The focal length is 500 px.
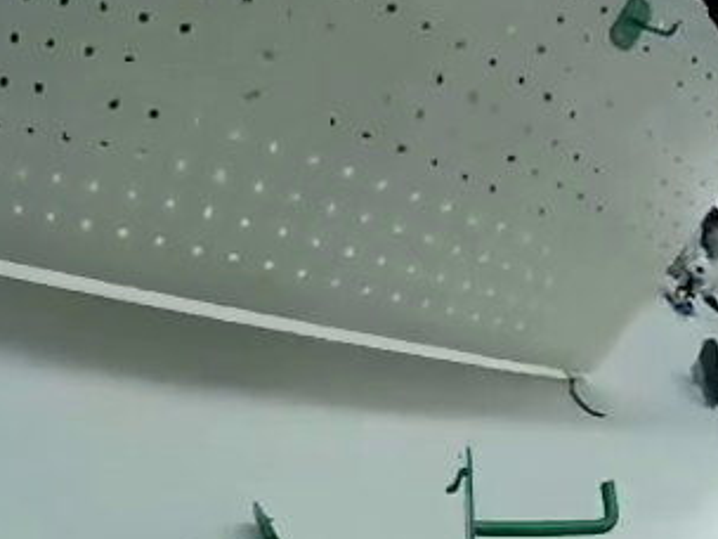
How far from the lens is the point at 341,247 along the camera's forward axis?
1.139 feet

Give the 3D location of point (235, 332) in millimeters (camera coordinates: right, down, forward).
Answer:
(-88, 42, 344)

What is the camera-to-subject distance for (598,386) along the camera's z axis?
1.708ft

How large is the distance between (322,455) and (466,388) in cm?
16.9

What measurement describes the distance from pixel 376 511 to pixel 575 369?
33.3 centimetres

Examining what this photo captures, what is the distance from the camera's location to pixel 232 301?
347 mm

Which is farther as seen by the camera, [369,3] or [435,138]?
[435,138]

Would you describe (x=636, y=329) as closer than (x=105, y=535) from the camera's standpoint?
No

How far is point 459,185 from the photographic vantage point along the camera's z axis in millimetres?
341

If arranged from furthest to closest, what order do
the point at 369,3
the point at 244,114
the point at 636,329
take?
1. the point at 636,329
2. the point at 244,114
3. the point at 369,3

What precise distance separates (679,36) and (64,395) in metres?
0.477

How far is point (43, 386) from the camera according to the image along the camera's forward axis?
0.757 ft

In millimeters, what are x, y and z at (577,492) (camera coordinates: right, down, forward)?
(167, 173, 334)

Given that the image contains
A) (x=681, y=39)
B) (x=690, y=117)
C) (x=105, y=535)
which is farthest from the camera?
(x=690, y=117)

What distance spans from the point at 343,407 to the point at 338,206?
0.433 ft

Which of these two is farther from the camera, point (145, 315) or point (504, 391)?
point (504, 391)

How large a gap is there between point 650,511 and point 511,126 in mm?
342

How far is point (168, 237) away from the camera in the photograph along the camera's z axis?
0.310m

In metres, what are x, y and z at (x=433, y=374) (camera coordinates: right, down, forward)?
(0.060, 0.086, 0.401)

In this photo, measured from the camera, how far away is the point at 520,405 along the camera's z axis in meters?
0.413

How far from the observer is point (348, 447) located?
11.46 inches

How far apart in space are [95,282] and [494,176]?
0.944 ft

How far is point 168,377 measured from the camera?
11.07 inches
